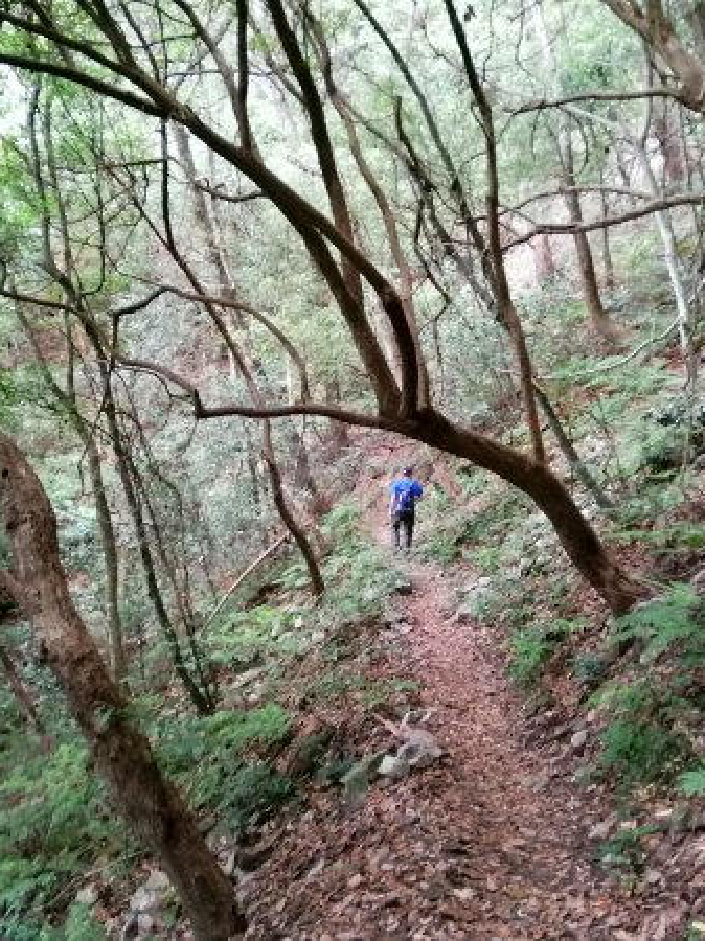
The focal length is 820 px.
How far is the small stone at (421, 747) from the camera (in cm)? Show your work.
Opposite edges: (398, 751), (444, 751)
Real span ≈ 33.5 cm
Span in the image = 444 - 398 = 46 px
Distance from the camera = focal length · real span / span in the image = 820 · 33.5 / 46 = 597.2 cm
